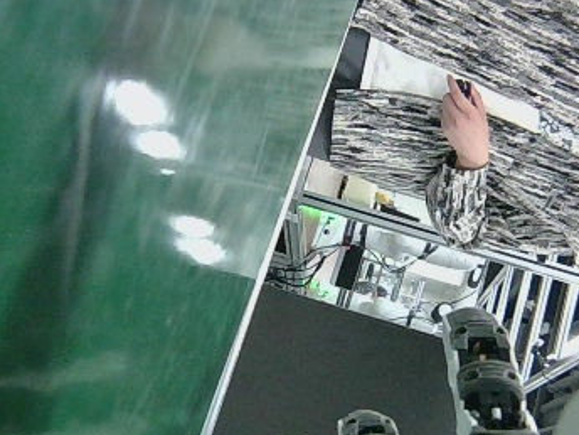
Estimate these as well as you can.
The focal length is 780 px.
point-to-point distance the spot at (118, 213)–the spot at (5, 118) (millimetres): 44
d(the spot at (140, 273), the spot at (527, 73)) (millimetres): 1469
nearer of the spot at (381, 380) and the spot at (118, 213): spot at (118, 213)
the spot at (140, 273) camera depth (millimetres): 154
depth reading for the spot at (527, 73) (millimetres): 1509
